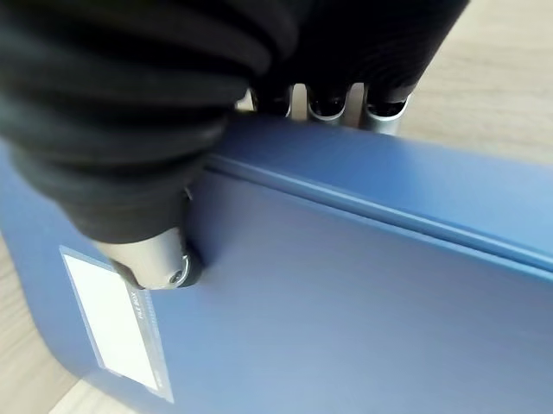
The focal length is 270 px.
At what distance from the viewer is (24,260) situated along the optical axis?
0.530ft

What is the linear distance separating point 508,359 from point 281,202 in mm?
79

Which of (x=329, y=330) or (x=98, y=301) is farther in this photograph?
(x=98, y=301)

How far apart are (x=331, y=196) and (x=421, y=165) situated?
0.102 feet

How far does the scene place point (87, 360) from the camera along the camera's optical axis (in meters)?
0.195

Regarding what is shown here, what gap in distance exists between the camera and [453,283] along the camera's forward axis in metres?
0.075

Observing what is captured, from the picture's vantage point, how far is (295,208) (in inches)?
3.17

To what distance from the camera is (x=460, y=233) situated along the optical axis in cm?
6.9

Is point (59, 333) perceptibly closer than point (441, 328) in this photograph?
No

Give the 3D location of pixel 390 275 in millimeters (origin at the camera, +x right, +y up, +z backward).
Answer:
(37, -16, -80)

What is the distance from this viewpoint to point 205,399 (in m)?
0.158

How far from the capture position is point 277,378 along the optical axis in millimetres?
119

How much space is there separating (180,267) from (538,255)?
10.0 cm

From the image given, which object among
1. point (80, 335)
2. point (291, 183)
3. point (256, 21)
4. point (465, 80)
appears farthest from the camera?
point (80, 335)

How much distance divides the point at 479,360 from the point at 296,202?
72 millimetres

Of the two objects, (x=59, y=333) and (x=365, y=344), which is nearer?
(x=365, y=344)

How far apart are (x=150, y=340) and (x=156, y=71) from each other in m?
0.138

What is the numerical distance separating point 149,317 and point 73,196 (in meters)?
0.088

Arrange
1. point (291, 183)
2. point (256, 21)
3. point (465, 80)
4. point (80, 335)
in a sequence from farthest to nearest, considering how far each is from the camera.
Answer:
point (80, 335) → point (465, 80) → point (291, 183) → point (256, 21)

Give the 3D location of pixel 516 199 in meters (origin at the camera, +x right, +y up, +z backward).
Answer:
(0.068, 0.005, -0.074)

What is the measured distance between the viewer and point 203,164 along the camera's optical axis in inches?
3.10

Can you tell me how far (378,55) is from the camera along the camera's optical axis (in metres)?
0.075

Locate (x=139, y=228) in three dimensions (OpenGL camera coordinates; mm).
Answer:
(-36, -3, -80)
